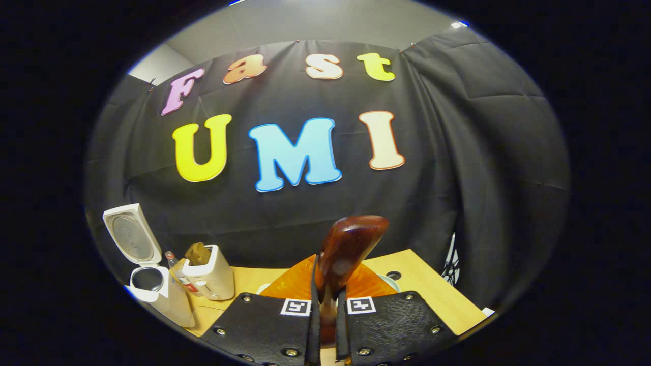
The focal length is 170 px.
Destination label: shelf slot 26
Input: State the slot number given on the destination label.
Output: The destination label gives slot 26.
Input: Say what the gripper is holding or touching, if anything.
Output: The gripper appears to be holding a glossy, dark brown object with a rounded top.
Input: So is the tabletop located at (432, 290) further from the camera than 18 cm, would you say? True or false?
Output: true
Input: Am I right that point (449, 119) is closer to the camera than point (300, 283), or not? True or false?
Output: false
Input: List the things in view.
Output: Colourful letters, black curtain, wooden table, open-lidded white appliance, white container, small bottle, glossy brown object, black gripper with square markers
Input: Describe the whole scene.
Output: A fisheye view shows a light wooden table in front of a black curtain with colourful letters spelling "Fast UMI". A white appliance with its lid open and a white container stand on the left side of the table. A black gripper with two square markers is at the bottom, with a glossy dark brown object between its fingers.
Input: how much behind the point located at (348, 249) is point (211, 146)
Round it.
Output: approximately 48 cm
